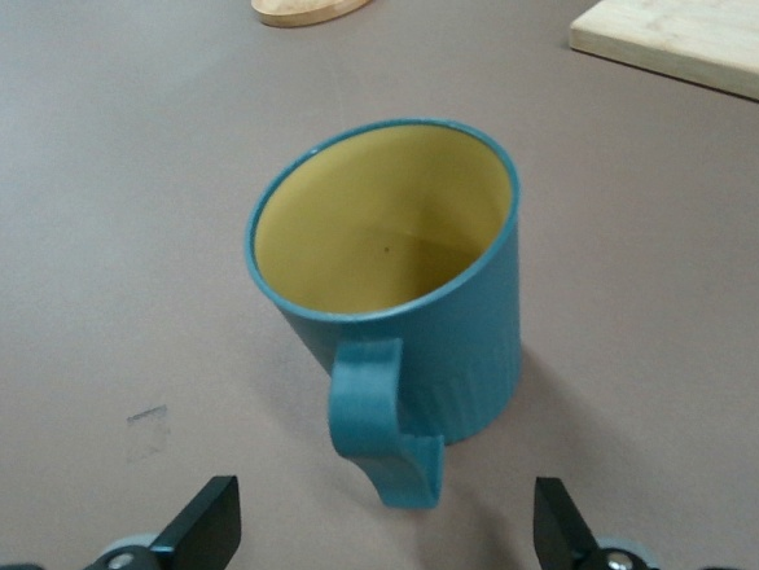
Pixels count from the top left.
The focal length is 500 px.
Question: State whether the cup located at (381, 245) lies to the right or left of the bamboo cutting board located at (735, 45) as seen in the image. Format: JSON
Answer: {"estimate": "left"}

Question: What horizontal direction, left or right, takes the bamboo cutting board located at (735, 45) to the handle located at (402, 463) in this picture? Format: JSON
Answer: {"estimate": "left"}

Question: With respect to the bamboo cutting board located at (735, 45), does the handle located at (402, 463) appear down or up in the frame? Format: JSON
Answer: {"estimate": "down"}

